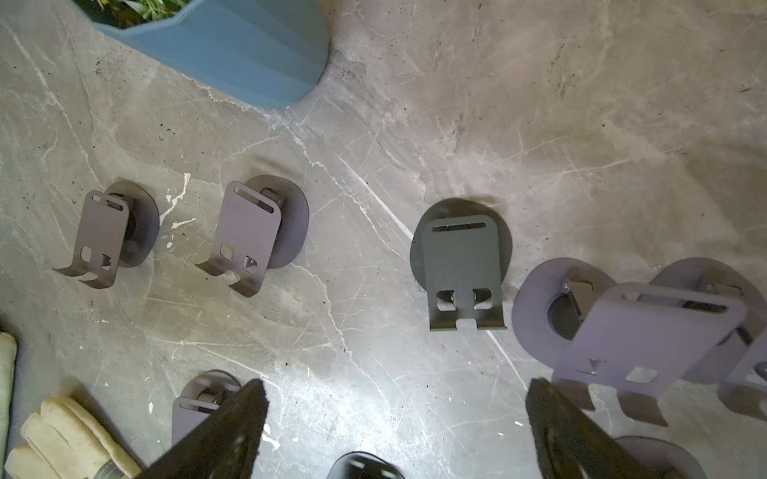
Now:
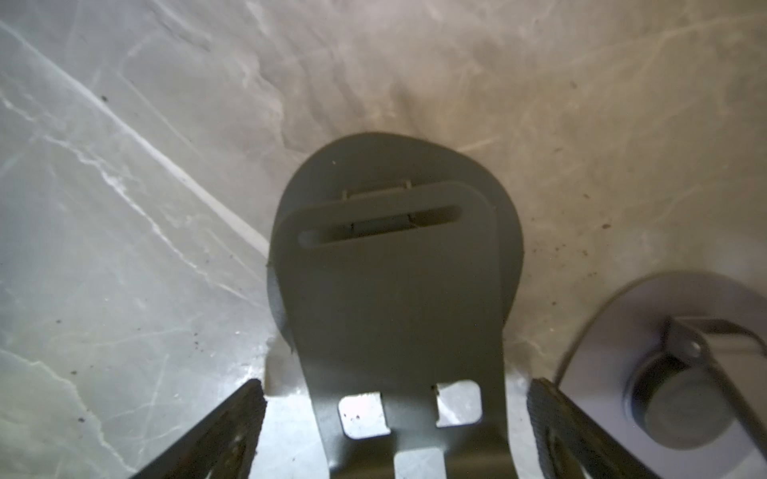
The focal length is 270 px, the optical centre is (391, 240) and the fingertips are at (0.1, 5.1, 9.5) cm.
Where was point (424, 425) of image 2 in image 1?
[469, 307]
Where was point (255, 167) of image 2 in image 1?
[413, 207]
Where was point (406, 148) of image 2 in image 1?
[467, 204]
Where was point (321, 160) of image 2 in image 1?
[436, 206]
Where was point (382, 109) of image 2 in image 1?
[460, 191]
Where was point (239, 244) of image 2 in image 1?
[402, 234]
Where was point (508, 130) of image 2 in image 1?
[506, 200]
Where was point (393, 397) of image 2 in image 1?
[458, 294]
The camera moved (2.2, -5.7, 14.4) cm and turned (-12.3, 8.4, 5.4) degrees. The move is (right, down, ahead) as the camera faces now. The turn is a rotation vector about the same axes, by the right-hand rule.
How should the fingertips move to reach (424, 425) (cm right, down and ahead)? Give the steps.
Same point in image 1: (469, 307)
Lens distortion: small
Without the rotation = (469, 307) rotated by (12.3, -8.4, -5.4) degrees = (429, 241)
Disparity in y = 241 − 425 = -184 px
Pixels from centre = 241 − 240 = 1 px
Depth = (focal length × move down − pixels from centre × move ahead) ÷ disparity = (270 × (-5.7) − 1 × 14.4) ÷ (-184) = (-1539 − 14.4) ÷ (-184) = -1553.4 ÷ (-184) = 8.4 cm
Right of the camera ≈ 1.0 cm
Down from the camera ≈ 5.4 cm
Offset = (right, down, depth) − fingertips = (1.0, 5.4, 8.4) − (0.1, 5.1, 9.5) = (0.9, 0.3, -1.1) cm
Between the fingers? yes
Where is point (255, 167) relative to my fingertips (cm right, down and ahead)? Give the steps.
Same point in image 1: (413, 207)
Lens distortion: small
Without the rotation = (413, 207) rotated by (12.3, -8.4, -5.4) degrees = (367, 145)
Disparity in x = 367 − 255 = 112 px
Pixels from centre = 367 − 391 = -24 px
Depth = (focal length × move right − pixels from centre × move ahead) ÷ disparity = (270 × 2.2 − (-24) × 14.4) ÷ 112 = (594 − (-345.6)) ÷ 112 = 939.6 ÷ 112 = 8.4 cm
Right of the camera ≈ -4.2 cm
Down from the camera ≈ -2.1 cm
Offset = (right, down, depth) − fingertips = (-4.2, -2.1, 8.4) − (0.1, 5.1, 9.5) = (-4.3, -7.2, -1.1) cm
Between the fingers? no
